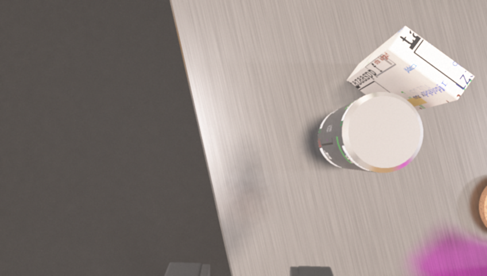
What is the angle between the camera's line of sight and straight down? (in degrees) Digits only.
3

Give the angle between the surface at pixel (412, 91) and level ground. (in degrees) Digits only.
90

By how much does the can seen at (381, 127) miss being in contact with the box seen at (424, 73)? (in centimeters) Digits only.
2

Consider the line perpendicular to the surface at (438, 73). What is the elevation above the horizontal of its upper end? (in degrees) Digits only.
90

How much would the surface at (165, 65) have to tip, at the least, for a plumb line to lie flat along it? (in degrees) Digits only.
90

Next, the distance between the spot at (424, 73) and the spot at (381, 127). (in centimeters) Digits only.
5

